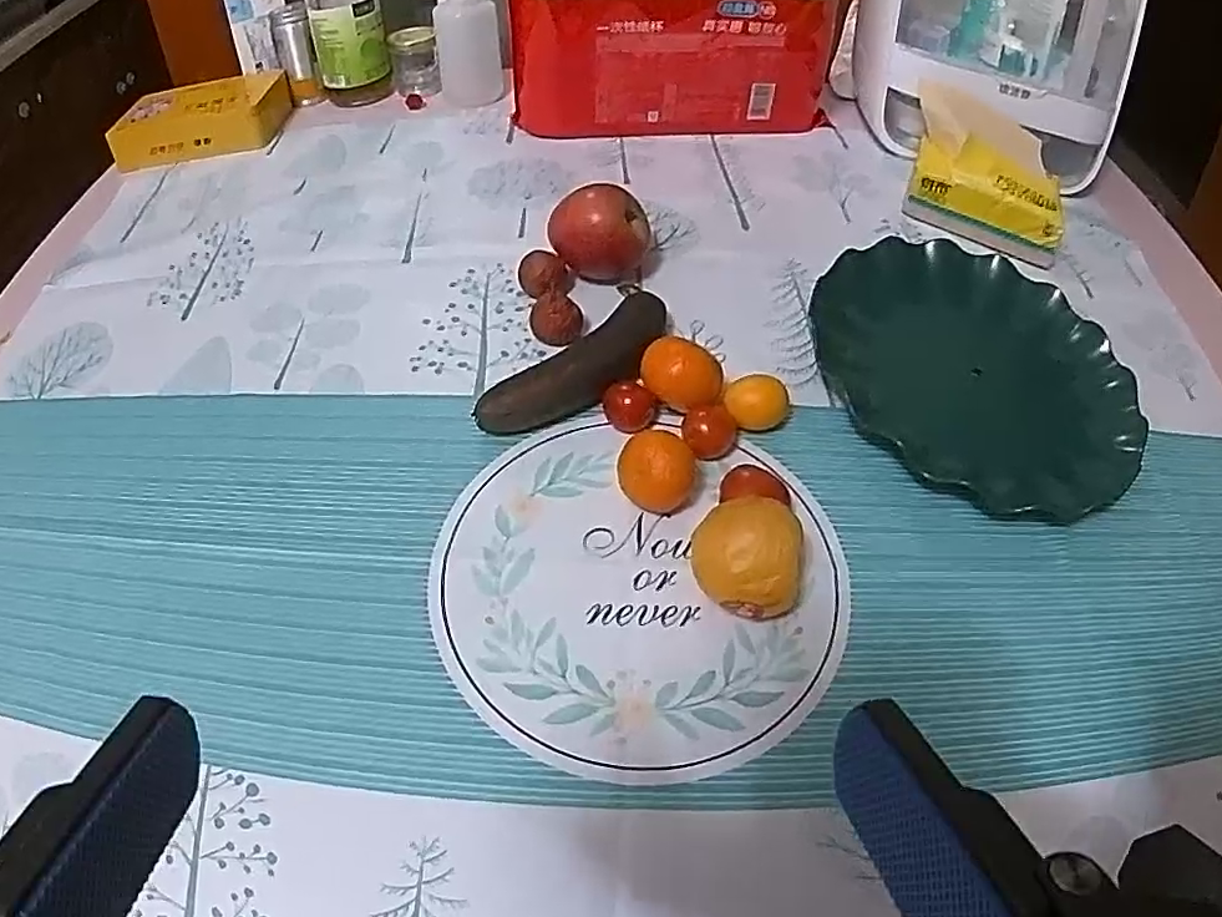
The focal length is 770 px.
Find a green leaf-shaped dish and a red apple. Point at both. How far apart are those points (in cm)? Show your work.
Green leaf-shaped dish: pixel (958, 361), depth ~ 42.4 cm
Red apple: pixel (598, 227), depth ~ 45.4 cm
Gap in the image plane ~ 24.5 cm
Depth gap = 45.4 - 42.4 = 3.0 cm
Straight-line distance = sqrt(gap in the image plane**2 + depth gap**2) = sqrt(24.5**2 + 3.0**2) = 24.7 cm
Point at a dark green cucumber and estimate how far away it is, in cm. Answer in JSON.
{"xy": [563, 384], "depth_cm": 40.5}
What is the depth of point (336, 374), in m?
0.461
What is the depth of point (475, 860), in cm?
28.5
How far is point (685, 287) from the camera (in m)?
0.489
